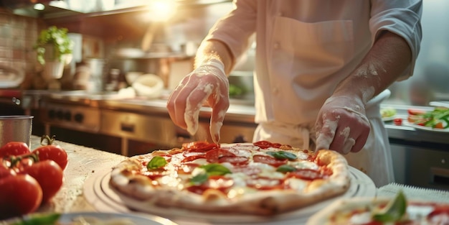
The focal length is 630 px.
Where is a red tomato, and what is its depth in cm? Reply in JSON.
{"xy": [46, 177], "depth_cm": 83.3}
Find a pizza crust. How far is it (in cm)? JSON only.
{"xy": [224, 203], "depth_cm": 77.0}
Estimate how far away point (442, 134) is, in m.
1.447
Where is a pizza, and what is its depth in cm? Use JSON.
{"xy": [232, 177], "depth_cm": 88.8}
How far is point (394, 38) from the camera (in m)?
1.134
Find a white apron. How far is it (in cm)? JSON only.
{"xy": [309, 88], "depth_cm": 131.4}
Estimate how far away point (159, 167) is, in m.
0.945
